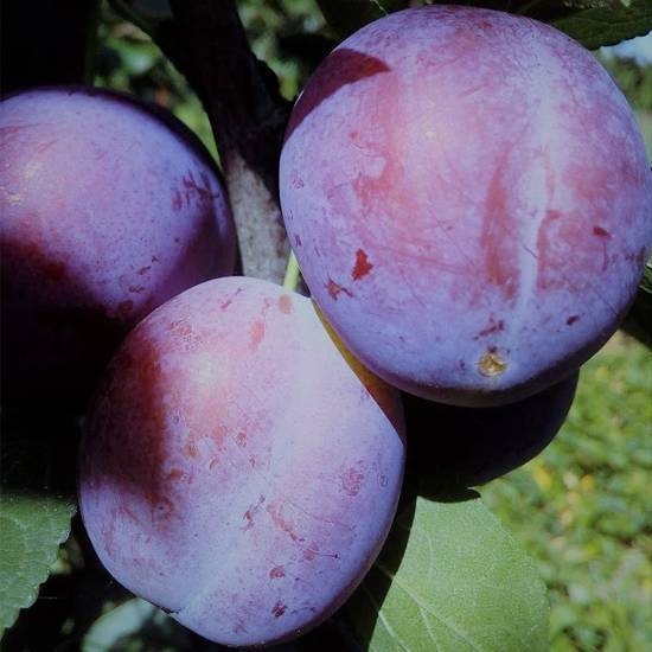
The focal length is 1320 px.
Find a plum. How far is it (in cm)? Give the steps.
Position in the image: (481, 436)
Edge pixels: (409, 458), (569, 408)
Apparent span = √((569 − 409)² + (458 − 408)²) = 168 px
True span ≈ 2.4 cm
Distance from the camera = focal length × true span / apparent span = 1320 × 2.4 / 168 = 18.9 cm
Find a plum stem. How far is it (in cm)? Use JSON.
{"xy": [292, 273], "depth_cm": 17.1}
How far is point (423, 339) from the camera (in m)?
0.148
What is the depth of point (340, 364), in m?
0.161
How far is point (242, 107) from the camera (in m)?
0.177
